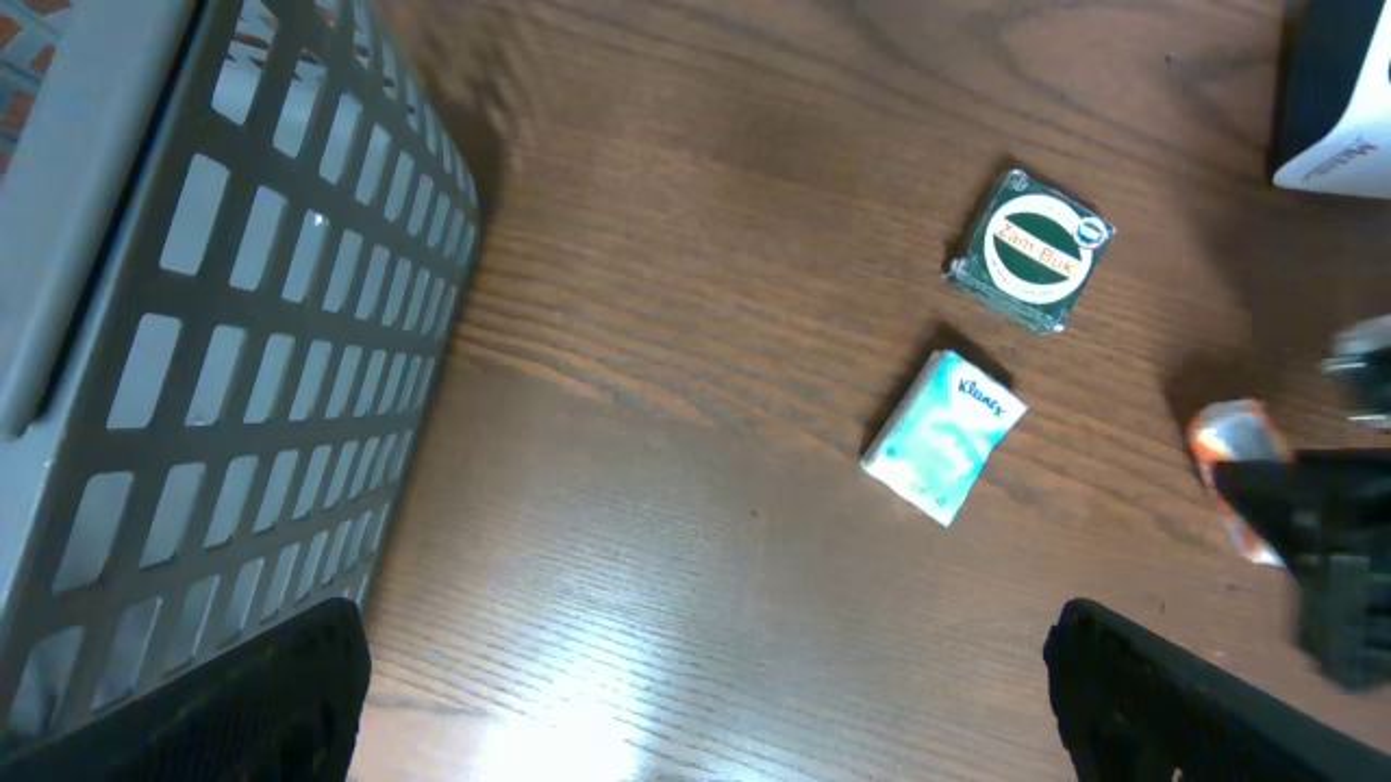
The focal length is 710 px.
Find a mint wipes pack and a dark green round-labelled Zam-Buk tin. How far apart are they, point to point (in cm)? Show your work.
Mint wipes pack: pixel (959, 411), depth ≈ 34.8 cm
Dark green round-labelled Zam-Buk tin: pixel (1039, 237), depth ≈ 35.9 cm
Gap in the image plane ≈ 10.0 cm
Depth gap = 35.9 - 34.8 = 1.1 cm
Straight-line distance = sqrt(gap in the image plane^2 + depth gap^2) = sqrt(10.0^2 + 1.1^2) = 10.1 cm
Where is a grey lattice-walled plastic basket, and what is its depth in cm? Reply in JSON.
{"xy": [229, 285], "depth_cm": 17.4}
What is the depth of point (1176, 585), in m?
0.37
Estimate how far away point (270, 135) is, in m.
0.17
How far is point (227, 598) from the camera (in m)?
0.22
